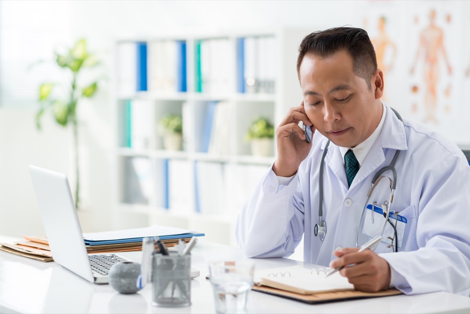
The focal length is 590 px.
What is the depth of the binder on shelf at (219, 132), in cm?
385.7
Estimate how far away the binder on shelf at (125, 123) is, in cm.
439.1
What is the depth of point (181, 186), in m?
4.102
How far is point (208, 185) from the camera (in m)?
3.953
